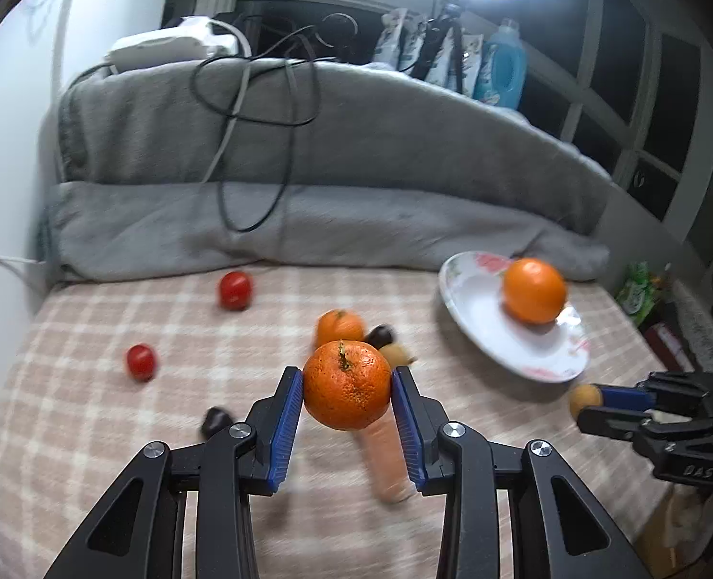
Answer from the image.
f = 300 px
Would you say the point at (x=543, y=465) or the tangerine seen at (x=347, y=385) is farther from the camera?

the tangerine seen at (x=347, y=385)

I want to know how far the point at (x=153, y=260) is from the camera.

0.232 m

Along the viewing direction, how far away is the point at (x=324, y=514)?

0.127 m

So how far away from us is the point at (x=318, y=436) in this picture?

0.167 m

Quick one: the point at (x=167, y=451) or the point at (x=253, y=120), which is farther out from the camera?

the point at (x=253, y=120)

